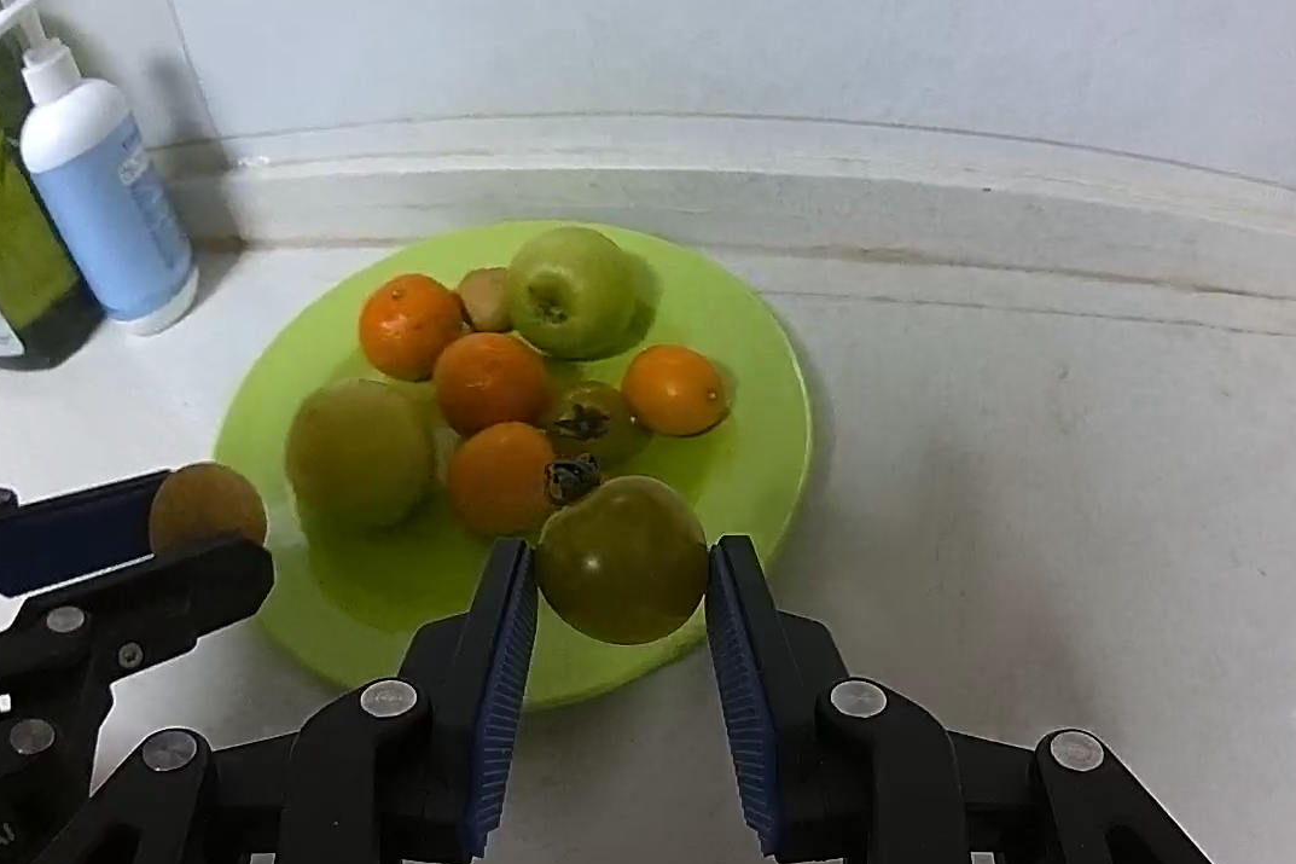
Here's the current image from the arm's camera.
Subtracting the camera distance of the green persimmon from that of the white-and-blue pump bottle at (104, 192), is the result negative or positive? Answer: Positive
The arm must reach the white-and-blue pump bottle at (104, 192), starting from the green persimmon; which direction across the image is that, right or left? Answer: Left
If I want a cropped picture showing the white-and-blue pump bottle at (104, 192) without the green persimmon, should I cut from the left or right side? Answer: Right
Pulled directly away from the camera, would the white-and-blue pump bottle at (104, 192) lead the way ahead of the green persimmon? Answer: Yes
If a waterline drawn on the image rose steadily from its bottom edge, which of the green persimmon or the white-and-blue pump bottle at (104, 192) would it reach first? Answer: The green persimmon
